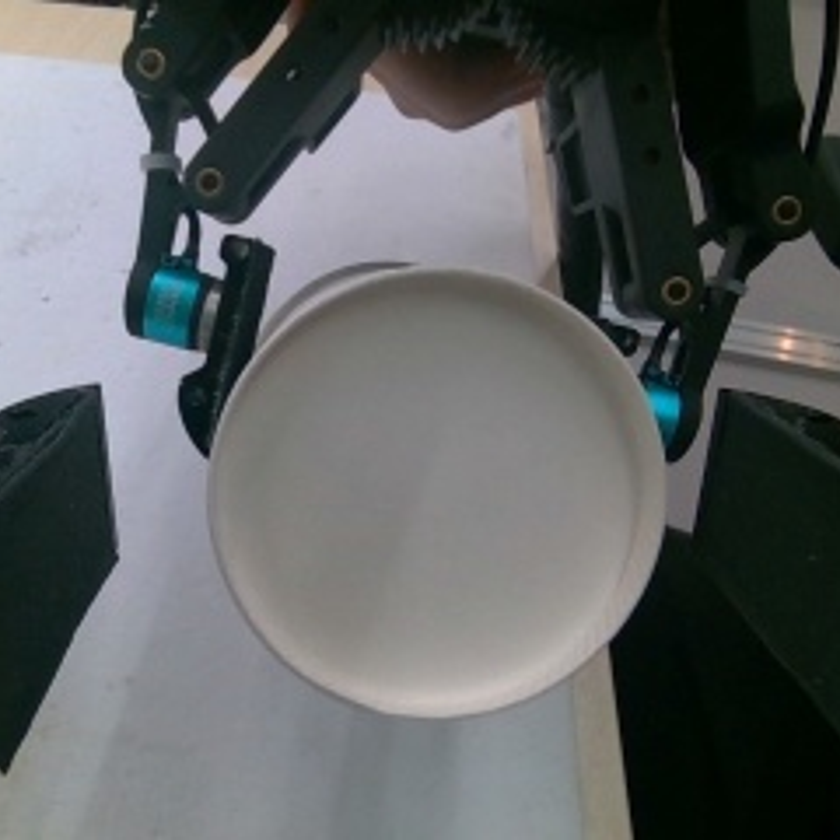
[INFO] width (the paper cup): 49 mm
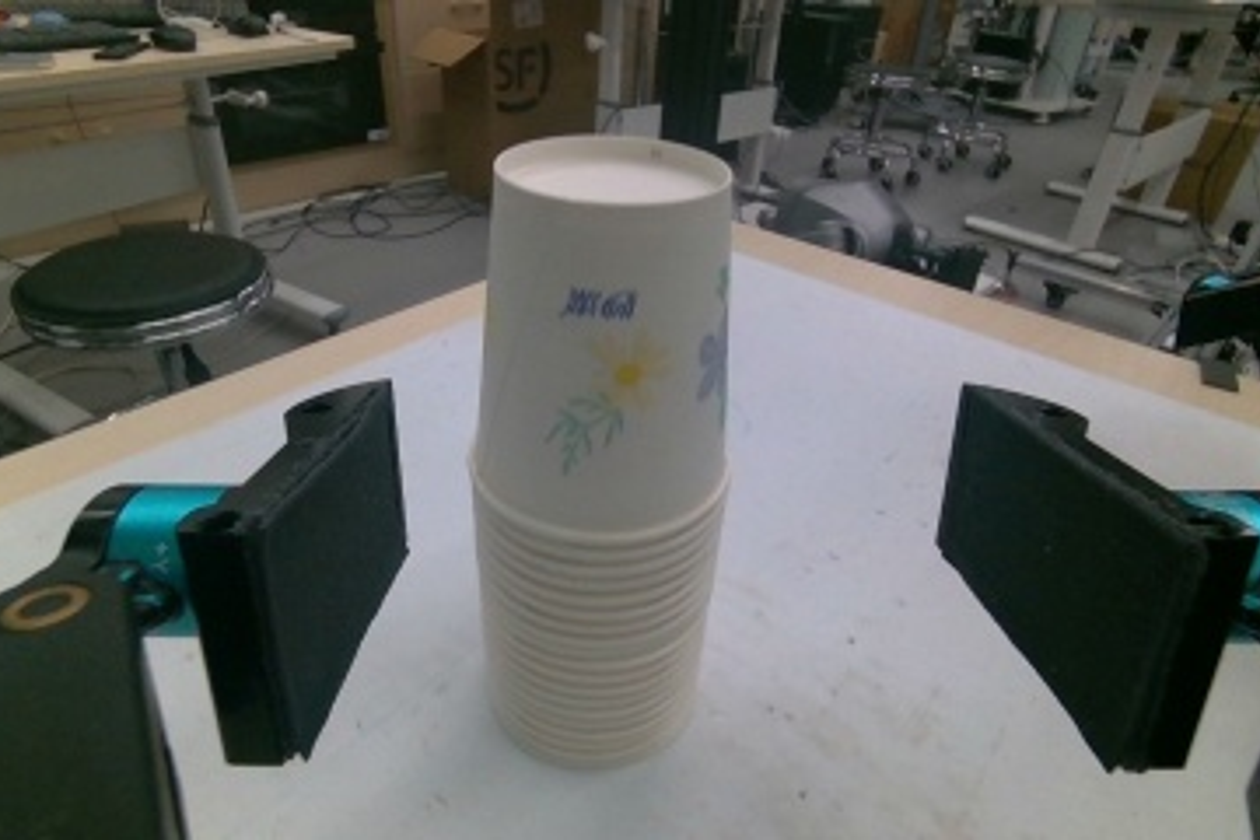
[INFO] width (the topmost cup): 55 mm
